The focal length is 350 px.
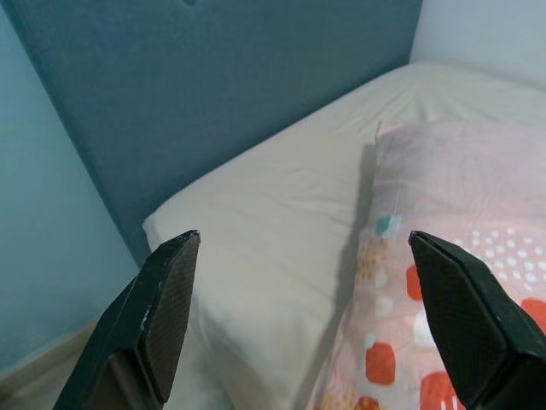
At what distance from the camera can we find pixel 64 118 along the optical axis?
0.521 metres

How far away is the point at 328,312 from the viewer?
0.435 meters

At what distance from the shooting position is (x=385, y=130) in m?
0.585

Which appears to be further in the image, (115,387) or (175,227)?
(175,227)

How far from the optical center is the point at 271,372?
1.284 ft

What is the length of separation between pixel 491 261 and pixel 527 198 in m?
0.097

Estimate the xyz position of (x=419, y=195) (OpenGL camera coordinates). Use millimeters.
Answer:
(159, 6, -375)

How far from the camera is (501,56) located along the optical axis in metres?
0.838

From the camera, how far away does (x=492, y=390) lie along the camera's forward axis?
0.071m

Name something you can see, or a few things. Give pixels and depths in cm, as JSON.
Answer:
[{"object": "pillow", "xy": [444, 223], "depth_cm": 32.9}]

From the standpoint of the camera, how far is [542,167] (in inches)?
14.44

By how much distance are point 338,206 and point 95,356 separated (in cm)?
53.4

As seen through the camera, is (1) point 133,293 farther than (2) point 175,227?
No

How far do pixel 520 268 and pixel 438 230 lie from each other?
70 millimetres

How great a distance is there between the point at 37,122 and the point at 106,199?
16.1 cm

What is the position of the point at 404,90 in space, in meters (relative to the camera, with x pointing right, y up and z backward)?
(0.324, 0.270, -0.848)

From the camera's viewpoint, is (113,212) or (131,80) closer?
(131,80)

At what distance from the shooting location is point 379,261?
0.339m
